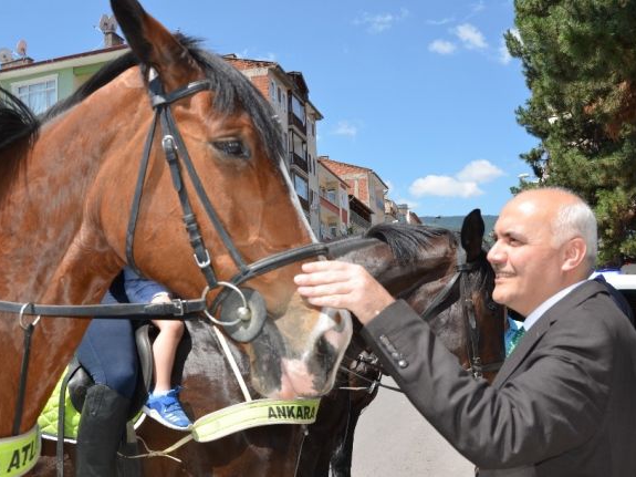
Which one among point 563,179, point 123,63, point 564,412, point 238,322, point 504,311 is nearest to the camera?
point 564,412

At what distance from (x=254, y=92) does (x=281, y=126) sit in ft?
0.44

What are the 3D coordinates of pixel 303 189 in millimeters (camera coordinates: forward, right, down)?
(44993, -1018, -3437)

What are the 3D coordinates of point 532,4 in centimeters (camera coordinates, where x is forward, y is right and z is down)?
(1285, 432, -470)

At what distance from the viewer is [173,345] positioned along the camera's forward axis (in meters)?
3.02

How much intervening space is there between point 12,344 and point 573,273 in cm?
164

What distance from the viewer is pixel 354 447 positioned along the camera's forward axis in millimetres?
8176

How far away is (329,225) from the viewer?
179ft

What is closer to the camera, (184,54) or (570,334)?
(570,334)

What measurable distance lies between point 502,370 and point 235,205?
90 centimetres

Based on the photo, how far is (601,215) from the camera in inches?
509

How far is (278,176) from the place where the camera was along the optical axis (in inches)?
73.6

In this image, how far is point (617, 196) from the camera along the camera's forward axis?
12.7m

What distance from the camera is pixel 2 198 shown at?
1.94m

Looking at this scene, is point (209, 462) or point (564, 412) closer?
point (564, 412)

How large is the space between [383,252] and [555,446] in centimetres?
296

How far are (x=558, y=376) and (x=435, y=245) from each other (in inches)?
119

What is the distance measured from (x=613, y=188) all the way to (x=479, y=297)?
33.8ft

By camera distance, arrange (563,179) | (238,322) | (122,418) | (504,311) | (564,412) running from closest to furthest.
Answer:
(564,412)
(238,322)
(122,418)
(504,311)
(563,179)

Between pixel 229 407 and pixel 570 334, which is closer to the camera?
pixel 570 334

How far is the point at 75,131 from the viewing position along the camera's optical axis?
1965mm

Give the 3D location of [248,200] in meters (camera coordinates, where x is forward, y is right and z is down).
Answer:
(1.81, -0.20, -0.11)

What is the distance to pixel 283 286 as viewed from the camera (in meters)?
1.74
